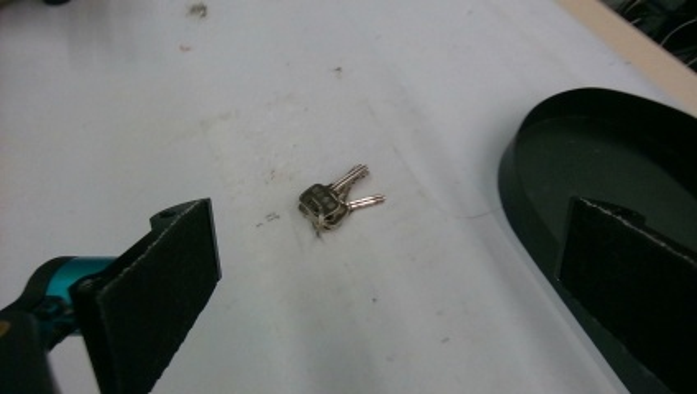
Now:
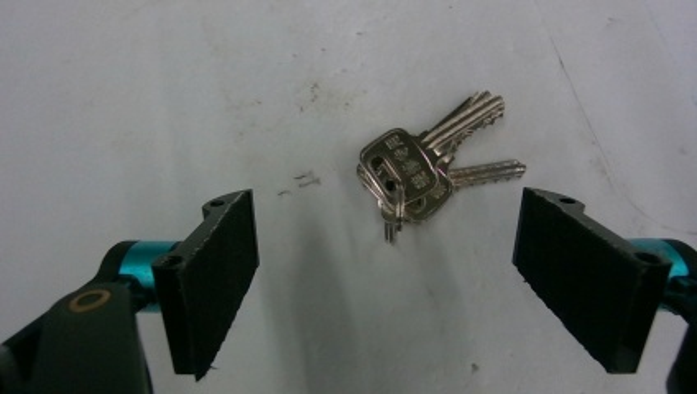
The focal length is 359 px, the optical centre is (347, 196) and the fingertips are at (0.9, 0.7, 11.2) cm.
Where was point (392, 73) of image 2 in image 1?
[313, 162]
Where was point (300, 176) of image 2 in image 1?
[267, 215]
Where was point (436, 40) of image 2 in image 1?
[333, 145]
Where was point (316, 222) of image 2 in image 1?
[279, 237]
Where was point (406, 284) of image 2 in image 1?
[332, 262]
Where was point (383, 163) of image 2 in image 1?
[312, 201]
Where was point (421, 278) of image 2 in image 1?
[340, 257]
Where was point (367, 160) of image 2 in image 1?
[303, 199]
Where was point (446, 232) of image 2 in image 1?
[349, 233]
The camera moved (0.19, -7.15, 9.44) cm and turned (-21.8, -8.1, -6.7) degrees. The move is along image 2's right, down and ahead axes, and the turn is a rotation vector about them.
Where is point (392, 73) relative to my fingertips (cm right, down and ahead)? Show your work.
Same point in image 1: (313, 162)
Lens distortion: small
Without the rotation = (313, 162) rotated by (21.8, 8.1, 6.7) degrees = (377, 11)
Parallax in y = 11 - 73 = -62 px
Pixels from centre = 11 - 196 = -185 px
Depth = (focal length × move down - pixels from centre × move ahead) / parallax = (359 × (-7.15) - (-185) × 9.44) / (-62) = (-2566.85 - (-1746.4)) / (-62) = -820.45 / (-62) = 13.2 cm
Right of the camera = (x - centre x) × depth / focal length = (392 - 347) × 13.2 / 359 = 1.7 cm
Down from the camera = (y - centre y) × depth / focal length = (73 - 196) × 13.2 / 359 = -4.5 cm
Offset = (right, down, depth) - fingertips = (1.7, -4.5, 13.2) - (0.9, 0.7, 11.2) = (0.8, -5.2, 2.0) cm
Is that point where the fingertips would close? no
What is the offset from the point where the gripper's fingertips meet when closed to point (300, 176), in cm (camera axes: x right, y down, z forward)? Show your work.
Same point in image 1: (267, 215)
Lens distortion: small
Without the rotation = (267, 215) rotated by (21.8, 8.1, 6.7) degrees = (323, 68)
Parallax in y = 68 - 176 = -108 px
Pixels from centre = 68 - 196 = -128 px
Depth = (focal length × move down - pixels from centre × move ahead) / parallax = (359 × (-7.15) - (-128) × 9.44) / (-108) = (-2566.85 - (-1208.32)) / (-108) = -1358.53 / (-108) = 12.6 cm
Right of the camera = (x - centre x) × depth / focal length = (300 - 347) × 12.6 / 359 = -1.6 cm
Down from the camera = (y - centre y) × depth / focal length = (176 - 196) × 12.6 / 359 = -0.7 cm
Offset = (right, down, depth) - fingertips = (-1.6, -0.7, 12.6) - (0.9, 0.7, 11.2) = (-2.5, -1.4, 1.4) cm
Is that point where the fingertips would close? no
